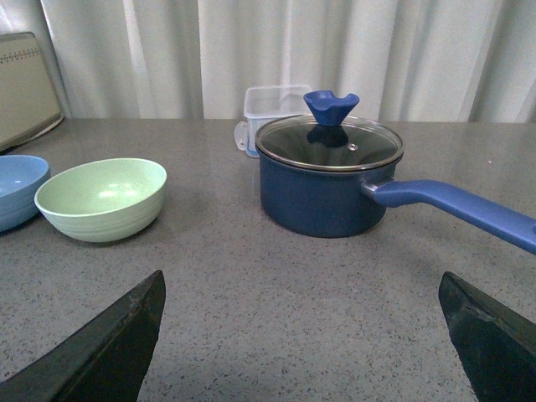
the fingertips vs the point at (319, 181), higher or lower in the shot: lower
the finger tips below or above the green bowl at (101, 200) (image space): below
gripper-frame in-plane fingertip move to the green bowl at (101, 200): 214 millimeters left / 130 millimeters down
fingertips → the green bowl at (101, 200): 376 millimeters
